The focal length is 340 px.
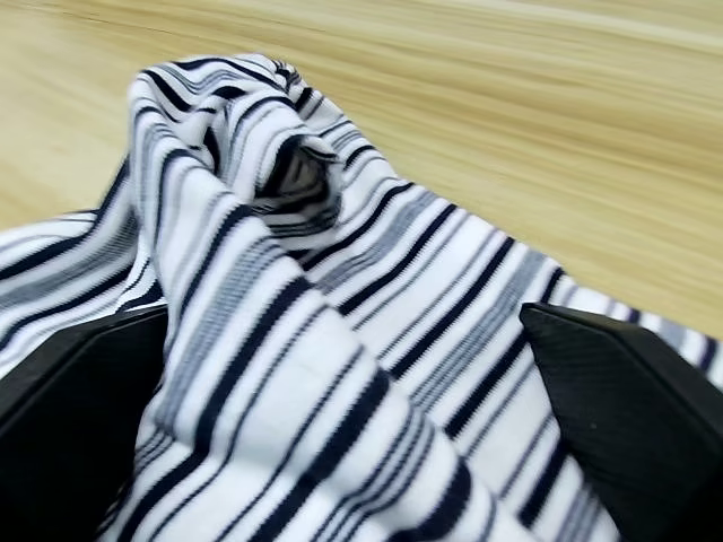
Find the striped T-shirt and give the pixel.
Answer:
(338, 305)

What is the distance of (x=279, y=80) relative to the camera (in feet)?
0.440

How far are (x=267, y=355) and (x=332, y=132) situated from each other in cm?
11.0

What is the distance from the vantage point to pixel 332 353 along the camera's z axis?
68 millimetres

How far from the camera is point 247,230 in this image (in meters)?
0.075

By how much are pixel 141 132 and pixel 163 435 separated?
0.078 metres

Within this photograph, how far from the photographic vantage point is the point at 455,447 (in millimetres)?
81

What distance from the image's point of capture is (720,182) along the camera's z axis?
0.129 m

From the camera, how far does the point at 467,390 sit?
0.089 m

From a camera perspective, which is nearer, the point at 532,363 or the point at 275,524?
the point at 275,524

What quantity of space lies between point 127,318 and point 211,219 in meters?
0.027

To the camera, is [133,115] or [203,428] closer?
[203,428]

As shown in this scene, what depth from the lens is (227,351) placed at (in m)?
0.072

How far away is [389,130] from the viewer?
162mm

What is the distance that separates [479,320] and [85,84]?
274 millimetres

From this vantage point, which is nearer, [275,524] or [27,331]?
[275,524]

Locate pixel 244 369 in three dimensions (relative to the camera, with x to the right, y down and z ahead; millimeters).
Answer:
(-24, 17, 71)

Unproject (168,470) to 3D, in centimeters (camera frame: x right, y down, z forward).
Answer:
(-4.0, 3.9, 7.3)
